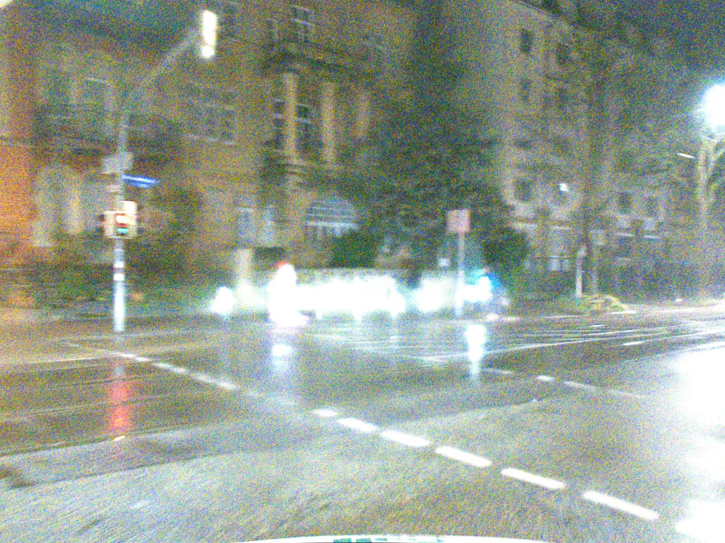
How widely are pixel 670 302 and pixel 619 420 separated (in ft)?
99.8

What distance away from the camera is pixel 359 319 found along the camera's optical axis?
2238 centimetres

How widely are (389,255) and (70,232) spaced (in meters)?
13.9

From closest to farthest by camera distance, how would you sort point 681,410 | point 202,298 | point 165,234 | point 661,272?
point 681,410
point 202,298
point 165,234
point 661,272

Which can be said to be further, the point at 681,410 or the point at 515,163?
the point at 515,163

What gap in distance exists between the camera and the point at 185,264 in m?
26.1

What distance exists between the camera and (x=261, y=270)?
77.4 ft

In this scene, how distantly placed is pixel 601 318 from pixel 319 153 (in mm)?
13824

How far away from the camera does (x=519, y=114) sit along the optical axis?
4278 centimetres

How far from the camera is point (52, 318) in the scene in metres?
19.0

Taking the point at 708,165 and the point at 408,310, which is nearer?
the point at 408,310

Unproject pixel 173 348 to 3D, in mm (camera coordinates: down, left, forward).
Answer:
(1382, 3577, 13807)

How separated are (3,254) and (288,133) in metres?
12.9

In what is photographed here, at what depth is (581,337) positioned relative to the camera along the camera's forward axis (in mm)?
15947

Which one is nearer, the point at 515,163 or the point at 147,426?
the point at 147,426

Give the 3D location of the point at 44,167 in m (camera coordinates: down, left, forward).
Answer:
(-3.38, 10.77, 24.64)

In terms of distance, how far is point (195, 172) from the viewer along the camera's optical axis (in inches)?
1123

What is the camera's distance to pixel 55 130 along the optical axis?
81.8ft

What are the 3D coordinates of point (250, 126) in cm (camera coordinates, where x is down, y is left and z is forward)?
(-579, 468, 3046)

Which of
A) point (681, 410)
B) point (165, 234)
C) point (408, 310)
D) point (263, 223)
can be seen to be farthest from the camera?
point (263, 223)

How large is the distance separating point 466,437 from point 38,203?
21.6 m

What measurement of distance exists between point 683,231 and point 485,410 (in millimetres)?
54884

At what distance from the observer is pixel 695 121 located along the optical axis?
3973cm
